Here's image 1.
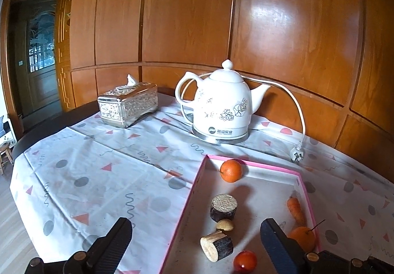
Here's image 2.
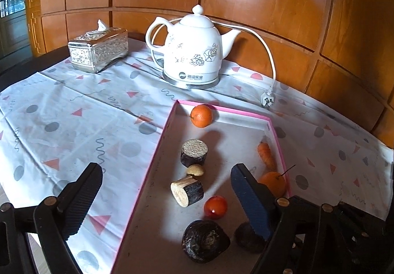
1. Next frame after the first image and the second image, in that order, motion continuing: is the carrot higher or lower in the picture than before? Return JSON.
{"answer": "higher"}
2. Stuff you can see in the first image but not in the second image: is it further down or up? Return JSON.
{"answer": "up"}
